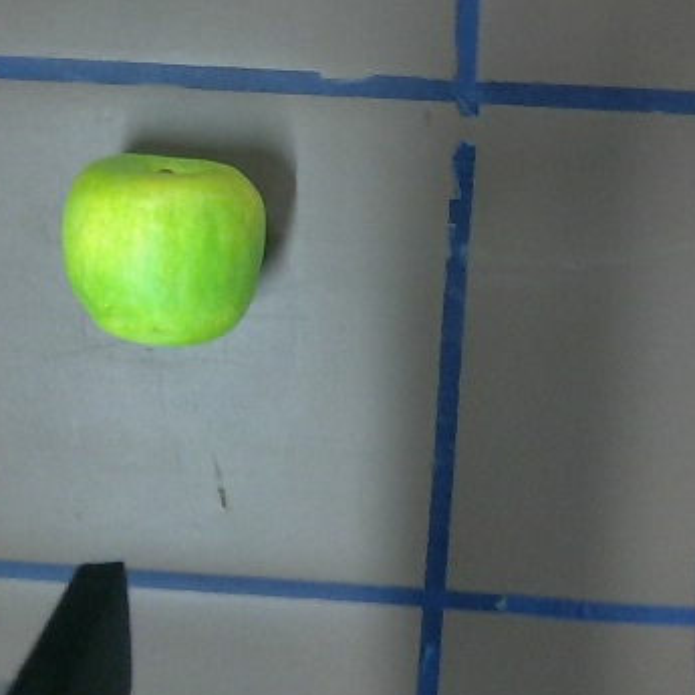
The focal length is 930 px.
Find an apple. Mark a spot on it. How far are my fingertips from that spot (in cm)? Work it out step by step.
Where the fingertips would meet: at (408, 578), depth ≈ 16.0 cm
Apple: at (162, 230), depth ≈ 34.4 cm
Forward = object depth - fingertip depth = 34.4 - 16.0 = 18.4 cm
Right of the fingertips ≈ -7.6 cm
Down from the fingertips ≈ -6.2 cm
Total distance = sqrt(forward^2 + right^2 + down^2) = sqrt(18.4^2 + (-7.6)^2 + (-6.2)^2) = 20.9 cm
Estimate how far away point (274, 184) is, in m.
0.415
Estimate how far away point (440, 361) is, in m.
0.427
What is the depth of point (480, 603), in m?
0.450
